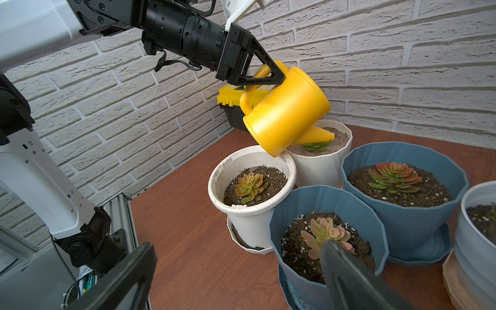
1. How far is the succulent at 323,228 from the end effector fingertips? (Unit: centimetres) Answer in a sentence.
The separation between the fingertips and the succulent at 323,228 measures 19.4 centimetres.
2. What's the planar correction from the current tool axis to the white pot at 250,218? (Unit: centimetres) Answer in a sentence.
The sideways and vertical offset from the gripper's axis to the white pot at 250,218 is 1.6 centimetres right and 12.9 centimetres down.
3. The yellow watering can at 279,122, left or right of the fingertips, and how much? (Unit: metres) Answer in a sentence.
Seen from the wrist camera, the yellow watering can at 279,122 is offset from the fingertips by 0.062 metres right.
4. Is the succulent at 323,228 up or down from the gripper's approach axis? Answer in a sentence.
To aim directly at the succulent at 323,228, the end effector must shift, in its own frame, down.
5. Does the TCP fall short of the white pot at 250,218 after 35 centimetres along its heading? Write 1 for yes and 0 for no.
0
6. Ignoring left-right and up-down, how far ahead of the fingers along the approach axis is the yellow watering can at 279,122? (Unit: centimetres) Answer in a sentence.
The yellow watering can at 279,122 lies ahead of the gripper tips, along the gripper axis, by 20.6 centimetres.
